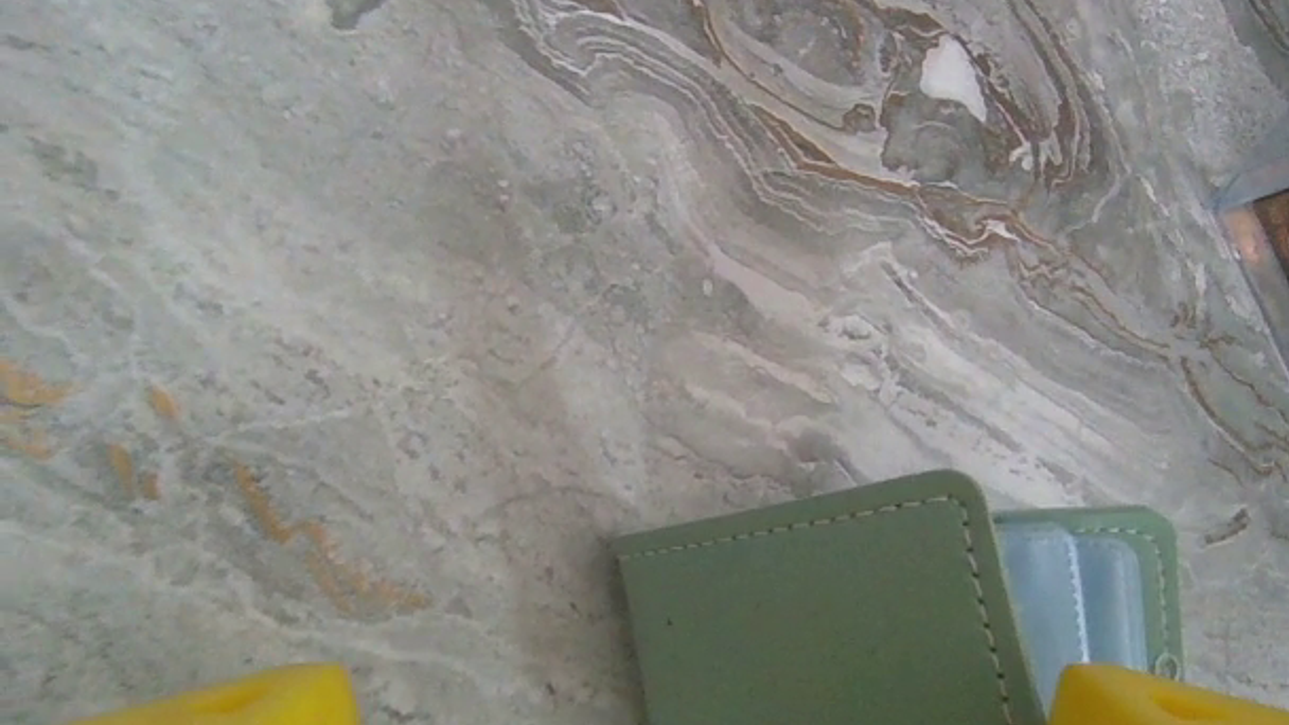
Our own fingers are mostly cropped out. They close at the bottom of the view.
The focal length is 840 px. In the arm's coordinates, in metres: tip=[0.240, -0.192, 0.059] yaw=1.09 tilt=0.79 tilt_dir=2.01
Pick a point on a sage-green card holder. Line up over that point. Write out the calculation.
Sage-green card holder: pixel (838, 685)
Spot straight below the gripper: (548, 659)
Offset right in the image ≈ 0.025 m
Offset up in the image ≈ 0.000 m
Image right, in the arm's axes = (cos(yaw), sin(yaw)) = (cos(1.09), sin(1.09)) = (0.462, 0.887)
Image up, in the arm's axes = (-sin(yaw), cos(yaw)) = (-0.887, 0.462)
Move = offset right * image right + offset up * image up = 0.025 * (0.462, 0.887) + 0.000 * (-0.887, 0.462) = (0.012, 0.022) m
Target = tip + move = (0.240, -0.192) + (0.012, 0.022) = (0.252, -0.170) m
Length of the move = sqrt(0.012^2 + 0.022^2) = 0.025 m
Already lined up (within 0.02 m)? 0.025 >= 0.02, so no
